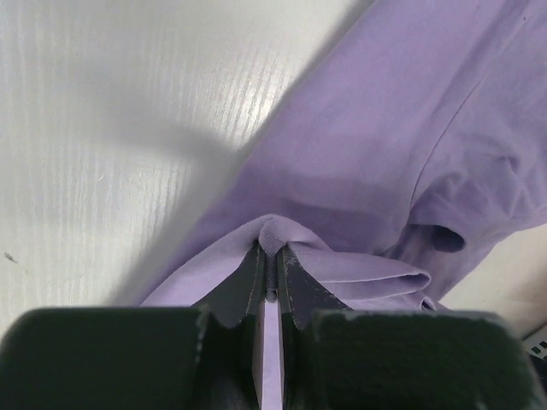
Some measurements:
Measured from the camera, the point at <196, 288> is 8.3 in away.
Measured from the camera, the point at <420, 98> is 8.0 in away.
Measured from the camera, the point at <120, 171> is 6.8 in away.
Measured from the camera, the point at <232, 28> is 6.2 in away.
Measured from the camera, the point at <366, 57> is 7.1 in away.
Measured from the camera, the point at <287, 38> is 6.5 in away.
